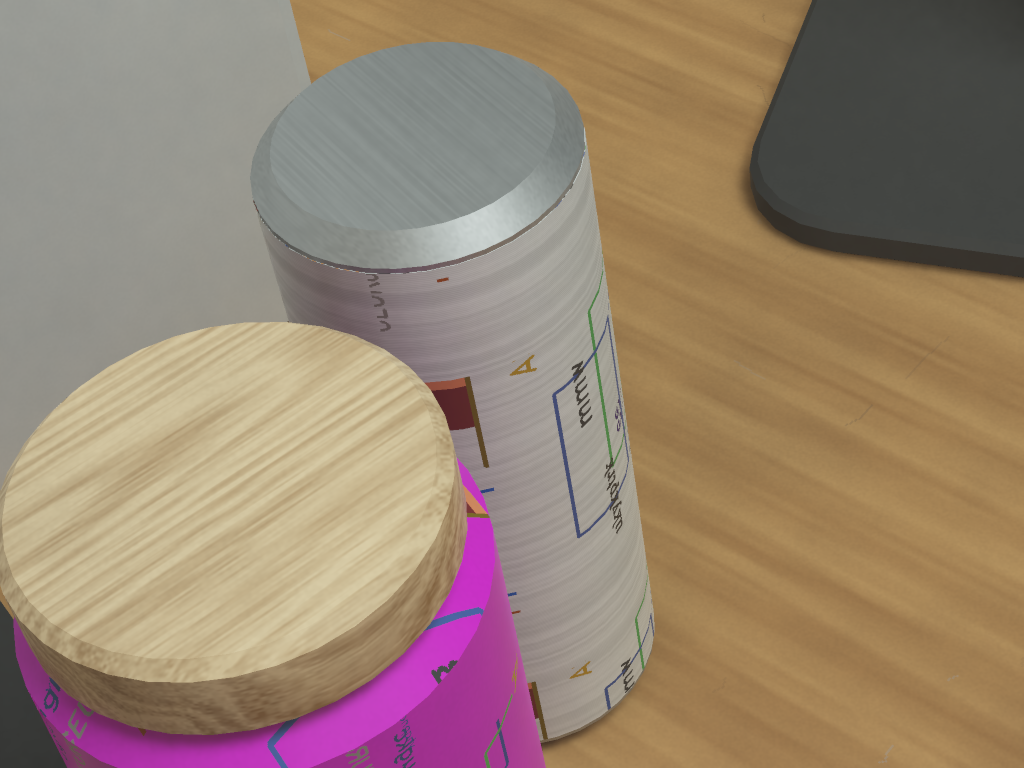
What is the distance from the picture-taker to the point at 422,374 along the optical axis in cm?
33.4

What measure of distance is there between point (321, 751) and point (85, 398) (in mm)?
59

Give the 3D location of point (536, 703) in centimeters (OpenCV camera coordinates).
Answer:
(0.5, 5.9, 39.8)

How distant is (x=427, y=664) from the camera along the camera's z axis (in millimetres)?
272

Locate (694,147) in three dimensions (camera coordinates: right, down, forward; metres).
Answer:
(0.045, -0.058, 0.526)

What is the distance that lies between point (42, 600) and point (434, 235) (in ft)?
0.281

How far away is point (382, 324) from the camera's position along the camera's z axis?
0.327 metres

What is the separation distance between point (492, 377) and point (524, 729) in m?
0.059

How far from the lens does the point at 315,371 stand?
0.285 m

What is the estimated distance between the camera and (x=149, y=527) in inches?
10.62

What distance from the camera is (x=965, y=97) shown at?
20.08 inches

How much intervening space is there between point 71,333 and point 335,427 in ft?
0.660

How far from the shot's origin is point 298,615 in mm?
257

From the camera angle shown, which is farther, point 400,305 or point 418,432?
point 400,305

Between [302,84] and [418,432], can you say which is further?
[302,84]

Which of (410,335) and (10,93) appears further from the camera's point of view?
(10,93)

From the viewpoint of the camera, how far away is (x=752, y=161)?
0.507m
